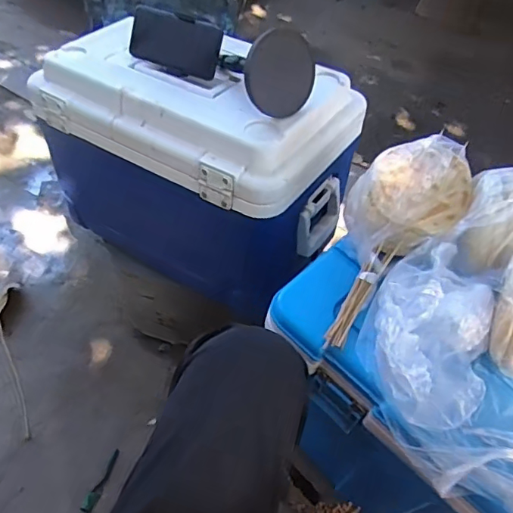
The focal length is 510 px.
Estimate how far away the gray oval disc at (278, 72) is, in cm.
68.1
